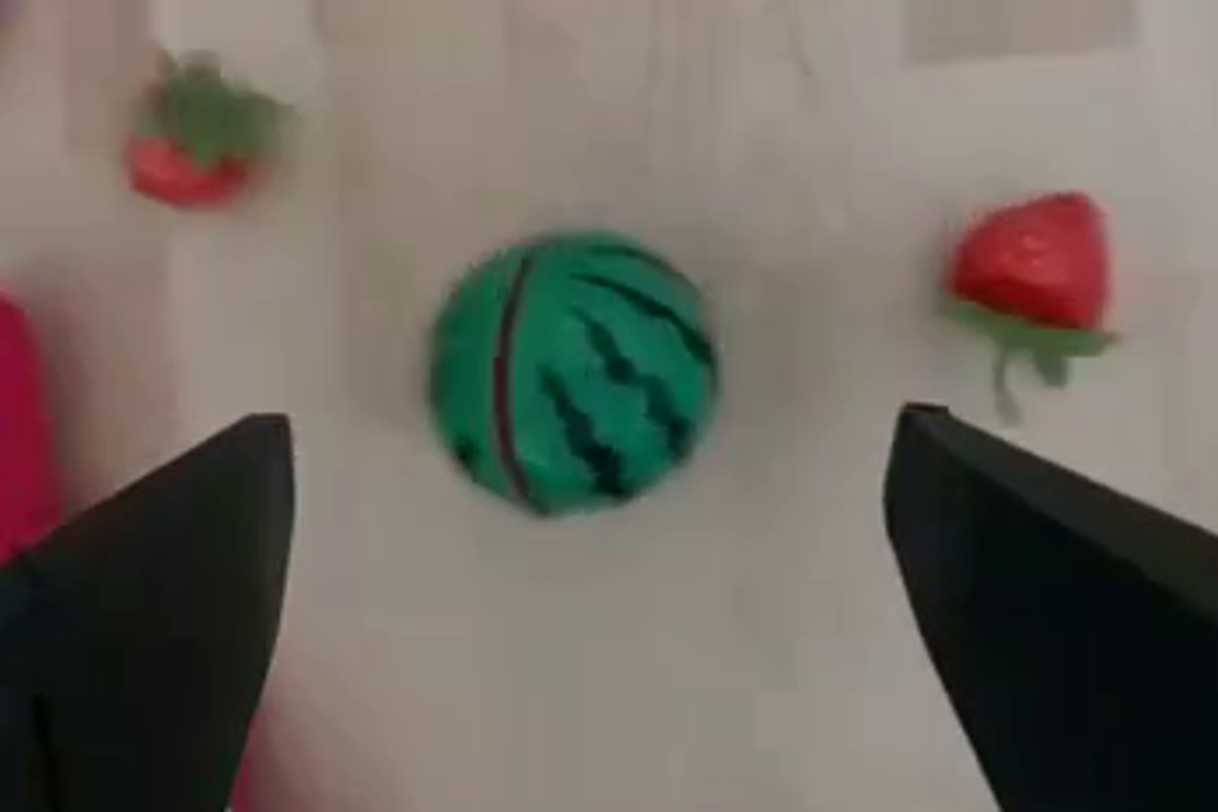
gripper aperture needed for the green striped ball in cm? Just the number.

5.9

